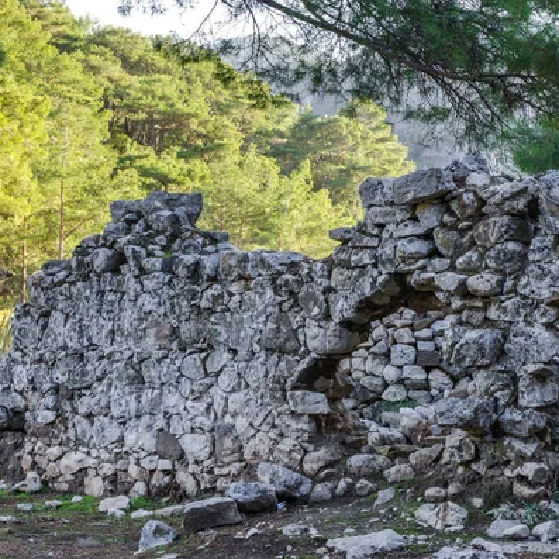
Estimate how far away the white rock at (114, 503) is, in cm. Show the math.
Endpoints: (98, 506), (130, 501)
Real size ≈ 24.5 cm
Size in the image = sqrt((130 - 98)^2 + (506 - 501)^2) = 32 px
Focal length ≈ 900 px
Depth = focal length * real size / size in the image = 900 * 24.5 / 32 = 689.1 cm
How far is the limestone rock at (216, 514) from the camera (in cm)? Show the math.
Endpoints: (182, 525), (241, 514)
Real size ≈ 36.5 cm
Size in the image = sqrt((241 - 182)^2 + (525 - 514)^2) = 60 px
Depth = focal length * real size / size in the image = 900 * 36.5 / 60 = 547.5 cm
